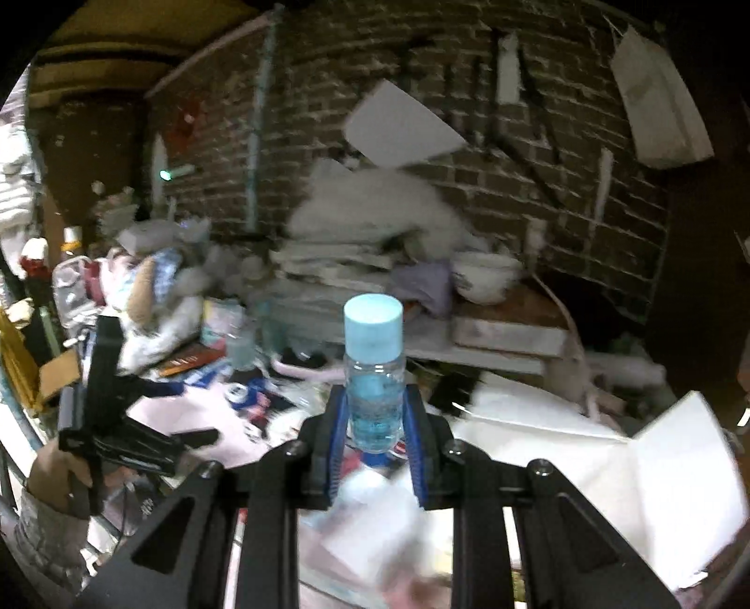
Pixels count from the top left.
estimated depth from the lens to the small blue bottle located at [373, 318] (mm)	93
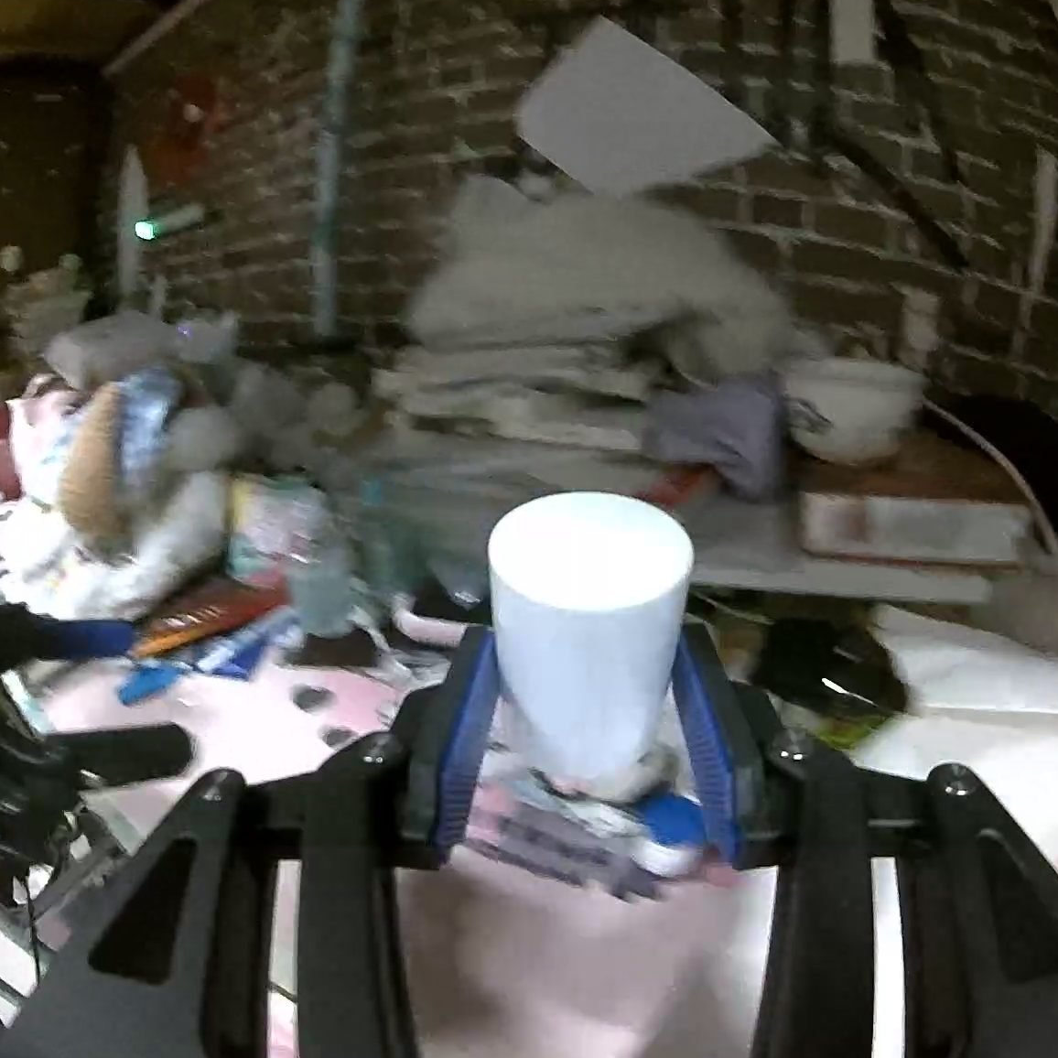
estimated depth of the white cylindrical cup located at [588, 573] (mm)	98
